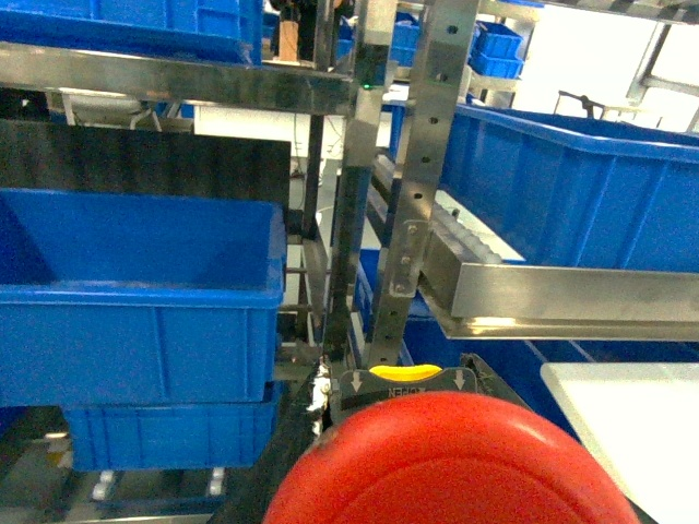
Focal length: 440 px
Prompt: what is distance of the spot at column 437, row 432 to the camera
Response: 7.2 centimeters.

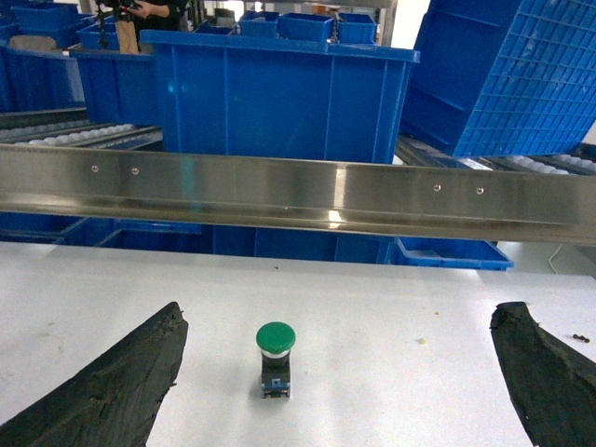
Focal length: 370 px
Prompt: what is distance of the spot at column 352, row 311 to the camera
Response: 50.8 centimeters.

